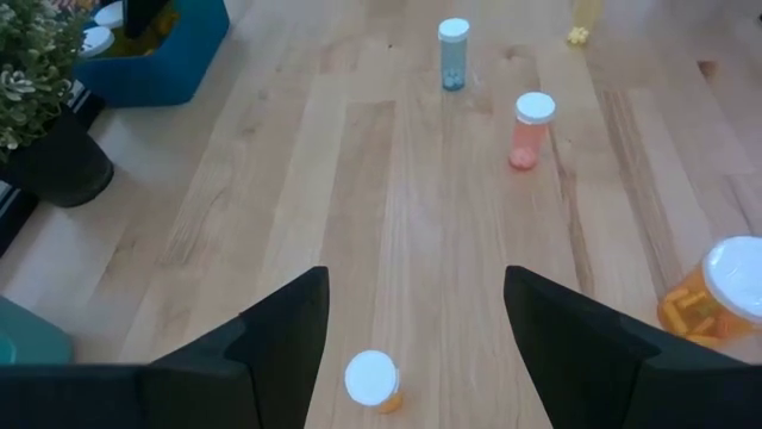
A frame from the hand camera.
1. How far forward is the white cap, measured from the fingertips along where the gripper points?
2.1 inches.
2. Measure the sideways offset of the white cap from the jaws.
Left 0.6 inches.
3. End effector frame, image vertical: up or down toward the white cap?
Down.
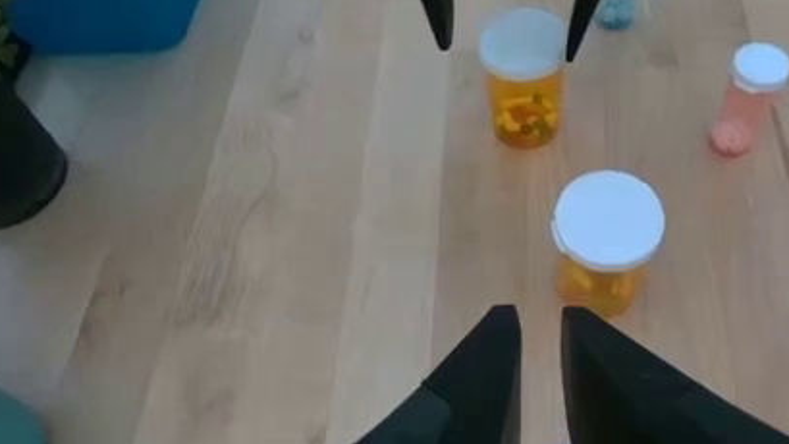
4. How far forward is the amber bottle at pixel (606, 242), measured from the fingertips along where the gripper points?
5.4 inches.
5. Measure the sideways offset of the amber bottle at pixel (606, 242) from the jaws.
Right 1.5 inches.
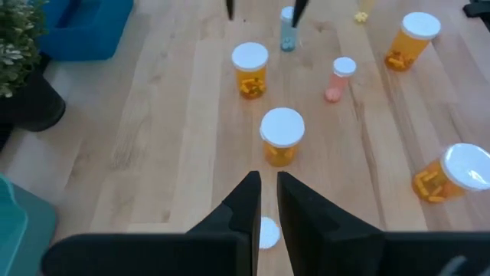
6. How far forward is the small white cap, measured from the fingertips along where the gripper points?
3.0 inches.
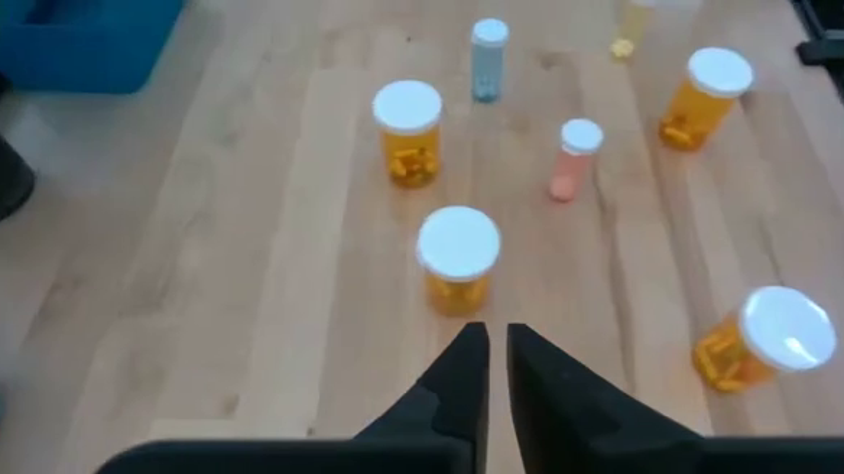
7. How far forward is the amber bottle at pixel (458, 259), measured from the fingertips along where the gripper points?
5.5 inches.
